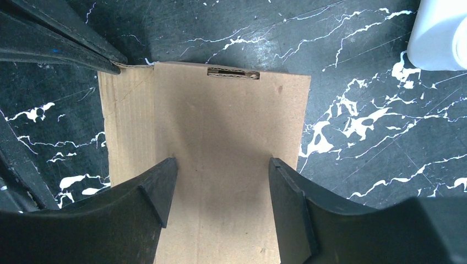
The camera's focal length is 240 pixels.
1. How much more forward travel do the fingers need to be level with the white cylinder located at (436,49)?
approximately 5 centimetres
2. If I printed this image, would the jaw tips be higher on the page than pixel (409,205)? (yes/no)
yes
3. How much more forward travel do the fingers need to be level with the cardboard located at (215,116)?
approximately 2 centimetres
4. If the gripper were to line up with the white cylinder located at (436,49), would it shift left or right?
right
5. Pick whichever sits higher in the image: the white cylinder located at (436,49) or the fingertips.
the white cylinder located at (436,49)
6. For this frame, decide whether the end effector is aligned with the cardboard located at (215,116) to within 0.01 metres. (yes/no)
no
